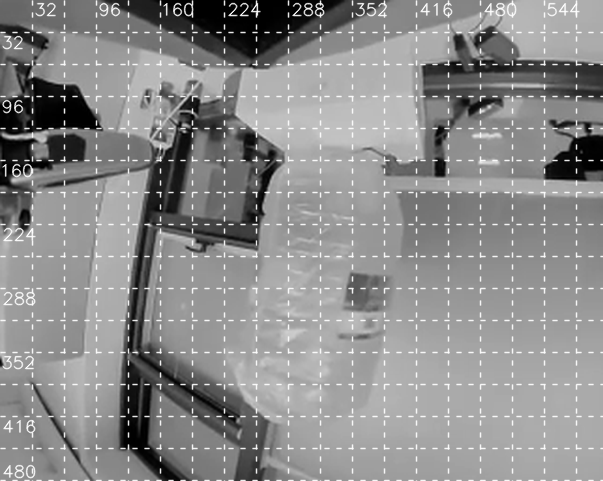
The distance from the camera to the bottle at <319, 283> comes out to 41.7 cm.
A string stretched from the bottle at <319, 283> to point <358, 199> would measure 14.1 cm.
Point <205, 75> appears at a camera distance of 106.8 cm.
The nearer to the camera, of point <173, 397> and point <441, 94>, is point <441, 94>.
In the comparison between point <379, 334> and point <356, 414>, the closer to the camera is point <379, 334>.
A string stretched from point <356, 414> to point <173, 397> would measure 89.3 cm.
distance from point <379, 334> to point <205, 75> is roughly 120.3 cm
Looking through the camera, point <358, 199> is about 43.4 cm away.
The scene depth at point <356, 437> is 96.5 cm.
